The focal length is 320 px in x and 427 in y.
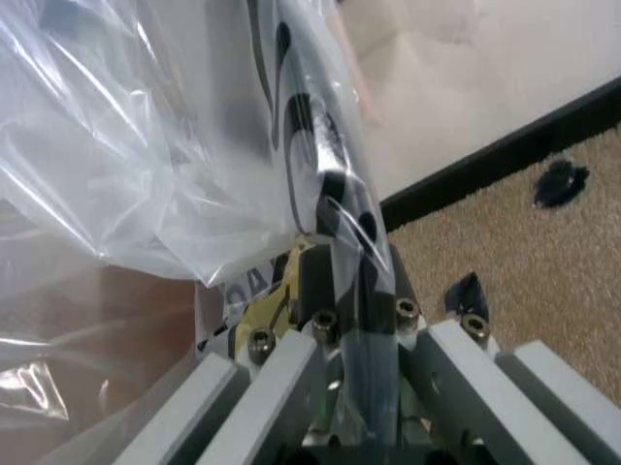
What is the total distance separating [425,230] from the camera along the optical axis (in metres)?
0.475

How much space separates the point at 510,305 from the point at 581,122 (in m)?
0.192

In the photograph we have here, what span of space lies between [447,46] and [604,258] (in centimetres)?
23.6

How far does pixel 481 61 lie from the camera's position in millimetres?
357

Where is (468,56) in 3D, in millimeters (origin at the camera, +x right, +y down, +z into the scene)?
(183, -153, 356)

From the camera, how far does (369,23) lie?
346mm

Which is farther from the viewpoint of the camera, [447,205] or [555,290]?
[447,205]

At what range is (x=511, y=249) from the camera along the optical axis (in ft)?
1.273

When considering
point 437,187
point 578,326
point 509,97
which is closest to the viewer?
point 578,326

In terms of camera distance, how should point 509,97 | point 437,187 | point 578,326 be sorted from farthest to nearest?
1. point 437,187
2. point 509,97
3. point 578,326

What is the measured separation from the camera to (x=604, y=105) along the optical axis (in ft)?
1.200

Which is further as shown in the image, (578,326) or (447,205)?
(447,205)

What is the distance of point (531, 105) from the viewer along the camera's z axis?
1.244 feet

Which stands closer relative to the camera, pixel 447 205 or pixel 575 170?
pixel 575 170

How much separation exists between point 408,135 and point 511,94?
0.400 ft

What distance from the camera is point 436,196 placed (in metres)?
0.463

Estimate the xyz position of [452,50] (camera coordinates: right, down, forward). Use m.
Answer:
(0.164, -0.157, 0.354)

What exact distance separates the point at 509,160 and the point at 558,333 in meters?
0.180

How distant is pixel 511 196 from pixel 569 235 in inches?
3.04

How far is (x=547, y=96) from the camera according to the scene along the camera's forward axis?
1.218 feet

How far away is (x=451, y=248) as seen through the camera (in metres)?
0.438

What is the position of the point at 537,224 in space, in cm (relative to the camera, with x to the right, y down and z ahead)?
(28.1, -1.0, 38.2)

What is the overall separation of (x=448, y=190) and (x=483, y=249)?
0.081 metres
